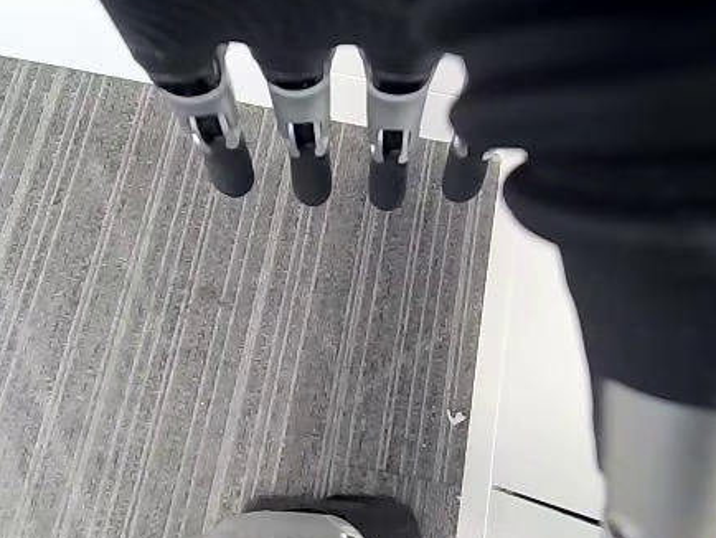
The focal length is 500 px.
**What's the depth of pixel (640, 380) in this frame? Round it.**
0.07 meters.

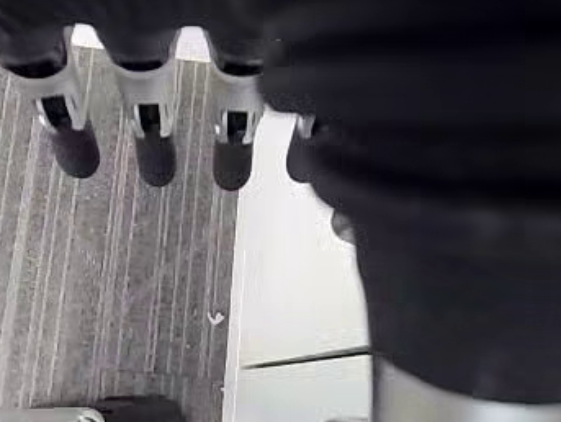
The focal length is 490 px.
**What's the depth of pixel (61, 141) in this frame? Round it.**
0.17 meters.

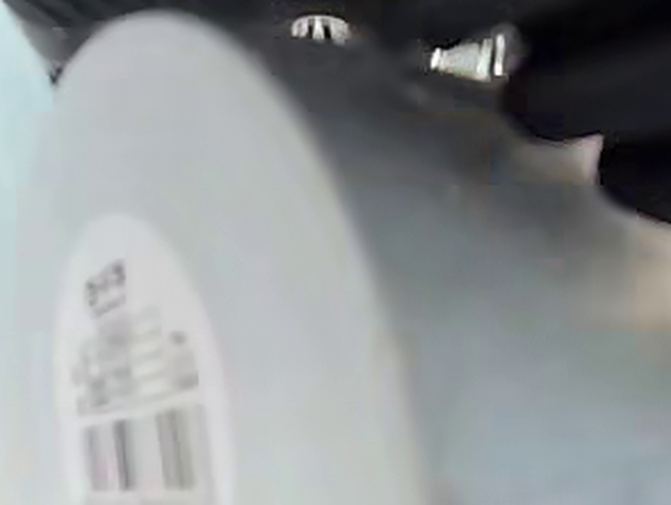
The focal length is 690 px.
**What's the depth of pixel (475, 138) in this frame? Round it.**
0.06 meters.

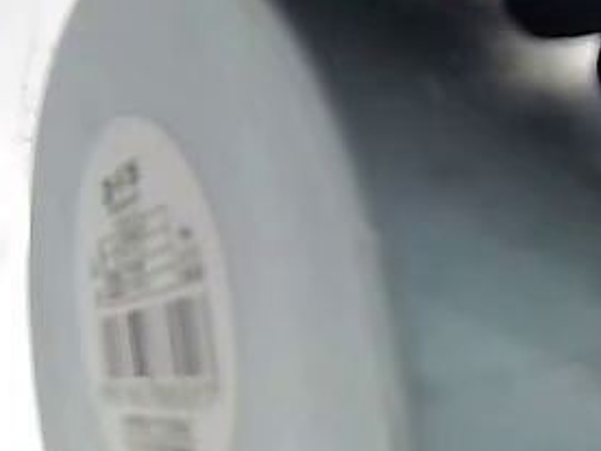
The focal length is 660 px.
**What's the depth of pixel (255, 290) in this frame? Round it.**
0.06 meters.

